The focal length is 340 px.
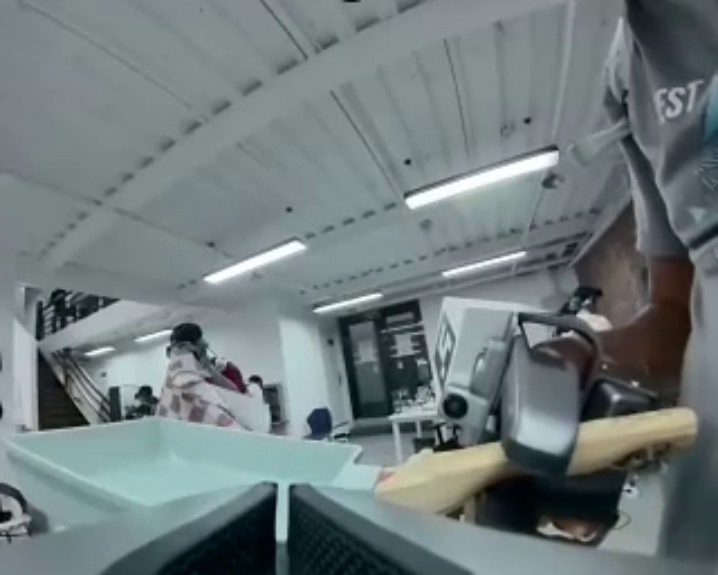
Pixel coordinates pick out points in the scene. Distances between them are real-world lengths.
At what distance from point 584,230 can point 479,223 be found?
5.990 feet

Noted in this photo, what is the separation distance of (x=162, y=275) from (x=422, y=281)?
3740 mm

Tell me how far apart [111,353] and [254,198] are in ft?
12.59

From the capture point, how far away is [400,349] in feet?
17.22

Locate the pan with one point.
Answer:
(160, 466)

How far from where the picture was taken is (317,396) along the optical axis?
5.05 meters

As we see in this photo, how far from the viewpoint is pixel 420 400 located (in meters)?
4.38

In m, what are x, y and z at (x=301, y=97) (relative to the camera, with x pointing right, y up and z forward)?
(-0.277, 1.052, 1.761)

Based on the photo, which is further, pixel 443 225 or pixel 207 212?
pixel 443 225

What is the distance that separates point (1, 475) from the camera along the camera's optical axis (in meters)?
1.61

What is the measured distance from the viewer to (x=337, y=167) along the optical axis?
273.4 centimetres

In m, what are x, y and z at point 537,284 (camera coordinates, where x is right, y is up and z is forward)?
(3.027, 0.095, 5.719)

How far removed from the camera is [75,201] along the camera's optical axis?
2050 mm

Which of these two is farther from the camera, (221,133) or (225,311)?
(225,311)

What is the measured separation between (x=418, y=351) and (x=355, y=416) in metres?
1.43

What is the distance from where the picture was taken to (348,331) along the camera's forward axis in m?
5.46

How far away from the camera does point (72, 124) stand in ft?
4.92

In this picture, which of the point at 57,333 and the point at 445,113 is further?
the point at 57,333
